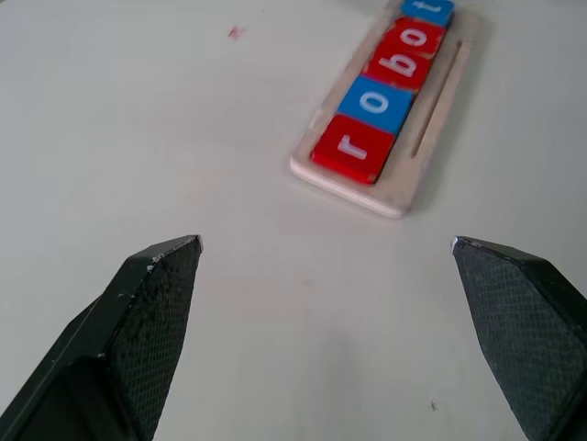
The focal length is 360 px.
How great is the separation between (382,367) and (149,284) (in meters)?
0.10

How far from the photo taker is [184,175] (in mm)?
158

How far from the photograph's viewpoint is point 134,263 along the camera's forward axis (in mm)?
73

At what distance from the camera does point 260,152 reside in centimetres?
16.9

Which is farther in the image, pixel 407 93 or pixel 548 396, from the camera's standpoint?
pixel 407 93

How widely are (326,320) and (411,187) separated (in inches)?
2.77

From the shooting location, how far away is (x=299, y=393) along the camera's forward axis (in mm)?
119

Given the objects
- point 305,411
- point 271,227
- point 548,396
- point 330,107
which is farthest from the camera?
point 330,107

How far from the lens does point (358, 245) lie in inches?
6.06

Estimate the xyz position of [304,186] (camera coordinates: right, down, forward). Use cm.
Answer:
(0.4, -1.6, 16.4)

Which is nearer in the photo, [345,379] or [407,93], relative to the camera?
[345,379]

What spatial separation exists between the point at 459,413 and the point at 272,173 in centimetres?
11.7

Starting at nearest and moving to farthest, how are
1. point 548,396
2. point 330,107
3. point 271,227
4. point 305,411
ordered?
point 548,396 < point 305,411 < point 271,227 < point 330,107

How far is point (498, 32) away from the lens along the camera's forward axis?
230mm

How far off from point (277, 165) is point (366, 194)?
4.2cm

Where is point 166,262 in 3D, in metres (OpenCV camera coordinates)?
(-0.027, 0.008, 0.077)

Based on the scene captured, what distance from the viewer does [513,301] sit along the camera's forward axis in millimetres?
75

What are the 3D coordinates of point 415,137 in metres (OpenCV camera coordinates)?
(0.059, -0.042, 0.177)

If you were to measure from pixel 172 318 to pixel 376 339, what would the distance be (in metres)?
0.08

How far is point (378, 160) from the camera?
0.16m

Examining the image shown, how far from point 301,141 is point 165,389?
11.9cm

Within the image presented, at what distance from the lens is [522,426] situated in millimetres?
72
